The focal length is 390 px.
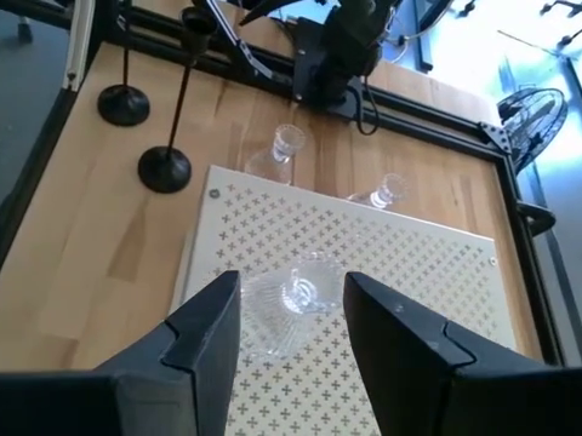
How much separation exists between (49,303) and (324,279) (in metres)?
0.312

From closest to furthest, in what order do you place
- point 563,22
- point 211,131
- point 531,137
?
point 211,131
point 531,137
point 563,22

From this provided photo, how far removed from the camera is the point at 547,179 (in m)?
2.381

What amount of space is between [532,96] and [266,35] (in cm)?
140.6

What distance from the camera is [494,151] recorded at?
774 mm

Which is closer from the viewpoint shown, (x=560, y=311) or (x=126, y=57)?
(x=126, y=57)

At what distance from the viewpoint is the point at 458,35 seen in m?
2.794

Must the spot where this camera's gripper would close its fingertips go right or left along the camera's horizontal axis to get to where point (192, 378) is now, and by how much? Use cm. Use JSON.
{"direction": "left", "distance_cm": 1.7}

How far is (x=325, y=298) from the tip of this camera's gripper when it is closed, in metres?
0.134

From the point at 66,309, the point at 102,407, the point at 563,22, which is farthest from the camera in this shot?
the point at 563,22

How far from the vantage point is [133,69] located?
0.563 metres

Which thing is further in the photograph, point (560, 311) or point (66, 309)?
point (560, 311)

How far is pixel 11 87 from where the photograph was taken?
136.0cm

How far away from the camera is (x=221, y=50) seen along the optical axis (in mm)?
620

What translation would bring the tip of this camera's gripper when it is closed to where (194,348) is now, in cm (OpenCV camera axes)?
(-1.8, 0.3, -4.7)

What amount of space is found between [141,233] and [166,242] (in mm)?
32

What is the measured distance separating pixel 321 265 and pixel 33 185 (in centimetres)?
37.6

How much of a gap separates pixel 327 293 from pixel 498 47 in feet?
10.853

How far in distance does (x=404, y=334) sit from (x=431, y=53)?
2817 mm

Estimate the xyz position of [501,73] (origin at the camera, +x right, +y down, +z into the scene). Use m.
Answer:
(1.425, -0.987, 2.772)

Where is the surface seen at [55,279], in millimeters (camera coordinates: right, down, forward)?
(-253, 66, 401)

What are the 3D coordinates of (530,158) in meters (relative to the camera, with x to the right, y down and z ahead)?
(1.124, -0.283, 1.931)

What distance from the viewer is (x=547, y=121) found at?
5.880 feet

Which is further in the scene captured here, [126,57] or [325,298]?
[126,57]

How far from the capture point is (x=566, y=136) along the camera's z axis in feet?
8.791

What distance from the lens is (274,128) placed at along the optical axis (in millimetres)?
613

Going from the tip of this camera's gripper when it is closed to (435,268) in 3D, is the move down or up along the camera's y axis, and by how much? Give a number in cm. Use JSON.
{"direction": "down", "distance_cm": 3.1}
